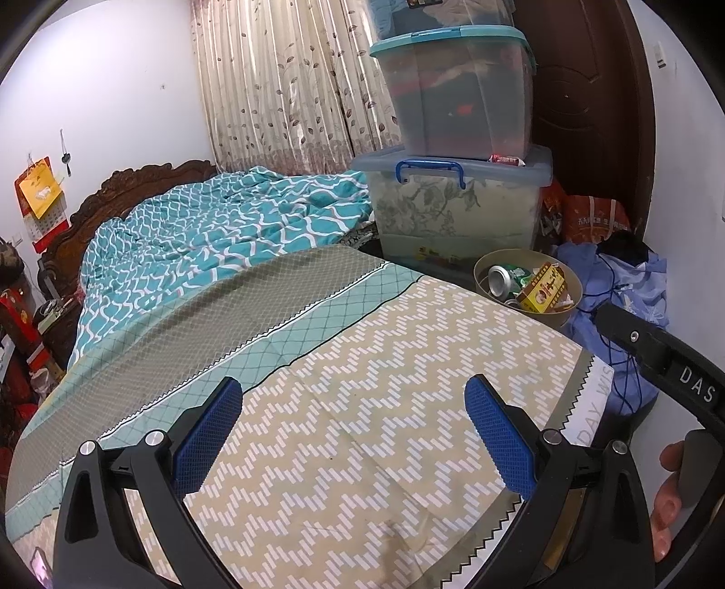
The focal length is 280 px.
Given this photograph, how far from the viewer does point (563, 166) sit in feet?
2.951

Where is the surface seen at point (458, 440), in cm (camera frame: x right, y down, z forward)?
(9.6, 12.7, 22.7)

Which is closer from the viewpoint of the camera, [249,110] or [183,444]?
[183,444]

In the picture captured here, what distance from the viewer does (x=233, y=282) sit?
0.546 meters

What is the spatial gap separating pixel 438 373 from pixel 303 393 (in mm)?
154

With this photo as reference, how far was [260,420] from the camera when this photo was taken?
0.277 metres

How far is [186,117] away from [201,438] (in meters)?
2.777

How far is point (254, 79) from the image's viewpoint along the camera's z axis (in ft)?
4.345

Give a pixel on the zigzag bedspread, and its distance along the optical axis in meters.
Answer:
(345, 453), 0.235 meters

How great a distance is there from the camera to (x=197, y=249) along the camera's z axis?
0.872 m

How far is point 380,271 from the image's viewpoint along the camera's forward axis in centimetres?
50.2

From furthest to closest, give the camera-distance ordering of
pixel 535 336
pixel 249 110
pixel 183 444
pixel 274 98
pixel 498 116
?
pixel 249 110 > pixel 274 98 > pixel 498 116 > pixel 535 336 > pixel 183 444

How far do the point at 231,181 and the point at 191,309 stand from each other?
5.428 feet

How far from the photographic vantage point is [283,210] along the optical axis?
99.6cm

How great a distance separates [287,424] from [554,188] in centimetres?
135.8

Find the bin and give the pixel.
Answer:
(547, 319)

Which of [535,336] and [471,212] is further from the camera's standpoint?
[471,212]

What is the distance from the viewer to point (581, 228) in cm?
85.3

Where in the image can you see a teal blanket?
(204,245)

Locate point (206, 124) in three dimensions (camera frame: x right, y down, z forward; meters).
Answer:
(-1.357, -1.638, 1.865)
